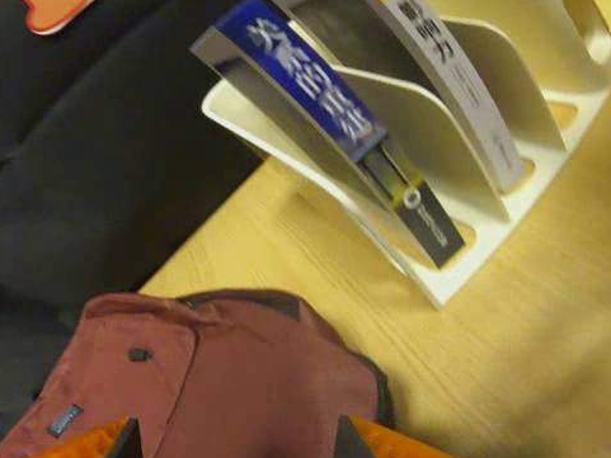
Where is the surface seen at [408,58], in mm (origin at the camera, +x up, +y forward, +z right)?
(137, 261, 78)

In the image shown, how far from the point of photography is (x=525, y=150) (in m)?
0.320

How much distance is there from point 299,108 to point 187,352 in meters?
0.226

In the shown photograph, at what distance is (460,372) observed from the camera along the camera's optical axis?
10.08 inches

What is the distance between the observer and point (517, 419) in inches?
8.15

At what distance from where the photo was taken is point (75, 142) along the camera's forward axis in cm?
49.6

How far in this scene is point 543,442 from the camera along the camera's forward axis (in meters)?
0.185

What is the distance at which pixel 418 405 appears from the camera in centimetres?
25.7

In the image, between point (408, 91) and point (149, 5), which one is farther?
point (149, 5)

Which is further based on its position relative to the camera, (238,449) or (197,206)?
(197,206)

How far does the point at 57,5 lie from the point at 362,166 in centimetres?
46.7

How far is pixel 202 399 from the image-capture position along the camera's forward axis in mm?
252

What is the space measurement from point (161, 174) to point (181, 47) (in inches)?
8.83

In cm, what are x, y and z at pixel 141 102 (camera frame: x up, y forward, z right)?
(21.0, 51.7, -22.2)

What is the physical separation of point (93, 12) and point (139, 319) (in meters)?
0.451

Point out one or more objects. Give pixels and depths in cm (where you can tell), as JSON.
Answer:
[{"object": "bookshelf", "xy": [531, 36]}, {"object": "schoolbag", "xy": [214, 429], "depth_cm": 22.8}]

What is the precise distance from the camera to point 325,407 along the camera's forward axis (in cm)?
21.2

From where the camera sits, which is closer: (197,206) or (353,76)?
(353,76)
